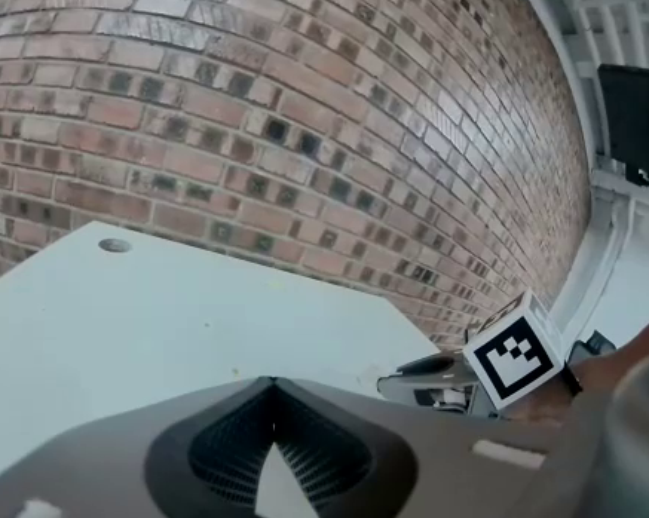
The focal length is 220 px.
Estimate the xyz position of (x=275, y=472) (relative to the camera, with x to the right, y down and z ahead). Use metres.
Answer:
(-0.028, 0.164, 0.127)

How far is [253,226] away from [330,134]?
266mm

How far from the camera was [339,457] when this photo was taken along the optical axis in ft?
0.205

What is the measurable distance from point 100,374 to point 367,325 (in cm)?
44.4

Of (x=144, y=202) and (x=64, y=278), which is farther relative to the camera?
(x=144, y=202)

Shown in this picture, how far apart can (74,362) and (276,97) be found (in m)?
0.520

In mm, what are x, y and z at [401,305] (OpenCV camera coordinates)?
(275, 159, 791)

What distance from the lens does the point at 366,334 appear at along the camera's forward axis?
422mm

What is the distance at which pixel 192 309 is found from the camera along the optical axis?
0.248 meters

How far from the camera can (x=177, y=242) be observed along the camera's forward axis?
39.9 centimetres

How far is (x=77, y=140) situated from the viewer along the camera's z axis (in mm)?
239

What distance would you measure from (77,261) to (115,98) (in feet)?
1.073

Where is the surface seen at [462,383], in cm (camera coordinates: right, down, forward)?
(13.5, 11.3, 18.8)

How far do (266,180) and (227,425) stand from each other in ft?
1.492

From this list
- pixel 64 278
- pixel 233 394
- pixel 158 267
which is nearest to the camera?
pixel 233 394

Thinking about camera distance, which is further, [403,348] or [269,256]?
[269,256]

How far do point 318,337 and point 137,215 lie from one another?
0.430 meters

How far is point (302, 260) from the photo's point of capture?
0.558m

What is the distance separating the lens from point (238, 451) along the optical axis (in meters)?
0.065

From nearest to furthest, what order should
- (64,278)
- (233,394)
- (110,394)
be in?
(233,394), (110,394), (64,278)

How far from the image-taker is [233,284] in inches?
14.19

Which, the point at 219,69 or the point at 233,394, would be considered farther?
the point at 219,69

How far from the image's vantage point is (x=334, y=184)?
51.5 cm
